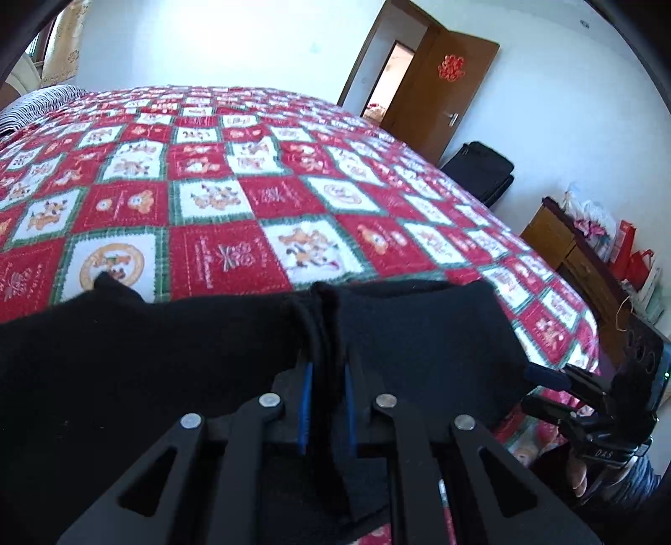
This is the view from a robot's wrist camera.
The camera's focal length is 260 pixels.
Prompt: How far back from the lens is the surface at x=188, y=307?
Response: 0.126 m

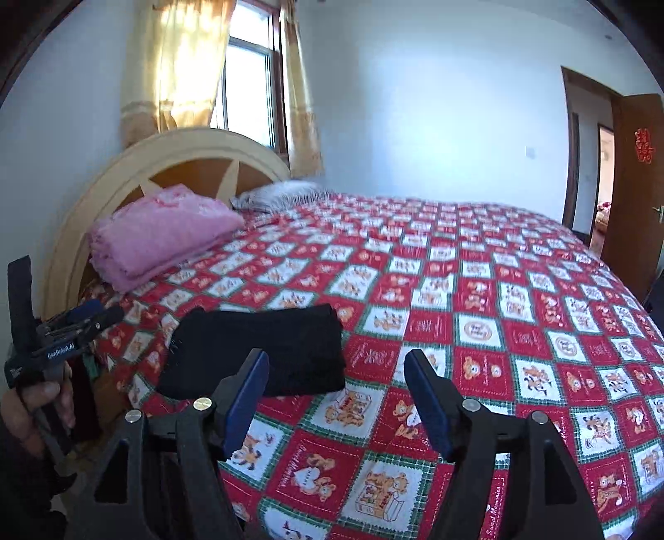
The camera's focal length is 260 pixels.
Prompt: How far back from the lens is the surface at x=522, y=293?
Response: 0.466 m

